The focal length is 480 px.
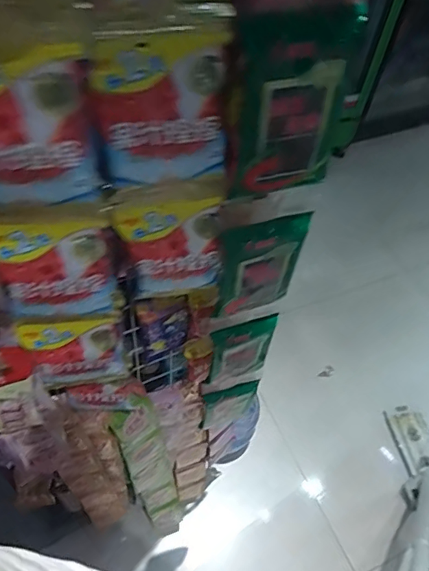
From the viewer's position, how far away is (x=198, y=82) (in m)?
0.315

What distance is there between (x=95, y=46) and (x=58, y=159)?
0.230 ft

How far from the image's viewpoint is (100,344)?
0.478m

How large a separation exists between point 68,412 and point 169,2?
0.565 m

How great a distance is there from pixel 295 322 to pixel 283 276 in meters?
1.142

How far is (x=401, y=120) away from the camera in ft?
7.568

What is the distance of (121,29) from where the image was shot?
11.07 inches

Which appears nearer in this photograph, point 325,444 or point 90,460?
point 90,460

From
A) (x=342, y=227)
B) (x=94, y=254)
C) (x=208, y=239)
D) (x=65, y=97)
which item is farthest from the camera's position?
(x=342, y=227)

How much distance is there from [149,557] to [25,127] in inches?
47.70

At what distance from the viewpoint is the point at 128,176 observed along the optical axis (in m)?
0.366

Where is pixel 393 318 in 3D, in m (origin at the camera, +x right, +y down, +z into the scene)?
(0.653, 0.119, 1.734)

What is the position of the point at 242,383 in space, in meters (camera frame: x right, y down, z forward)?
(0.040, 0.140, 0.683)

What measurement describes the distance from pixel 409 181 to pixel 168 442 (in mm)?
1748

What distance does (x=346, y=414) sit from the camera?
145.2cm

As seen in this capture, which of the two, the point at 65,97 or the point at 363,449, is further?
the point at 363,449

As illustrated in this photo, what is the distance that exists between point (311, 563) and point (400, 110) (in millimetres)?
1954

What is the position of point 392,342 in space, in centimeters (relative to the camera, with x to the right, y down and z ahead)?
(62.3, 19.8, 166.7)

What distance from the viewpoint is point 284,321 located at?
1.585 metres

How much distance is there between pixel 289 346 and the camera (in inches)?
60.54

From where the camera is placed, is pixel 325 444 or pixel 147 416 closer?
pixel 147 416

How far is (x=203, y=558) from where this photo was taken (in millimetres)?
1212

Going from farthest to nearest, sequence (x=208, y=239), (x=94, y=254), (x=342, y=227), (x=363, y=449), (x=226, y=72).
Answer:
(x=342, y=227) > (x=363, y=449) > (x=208, y=239) > (x=94, y=254) > (x=226, y=72)
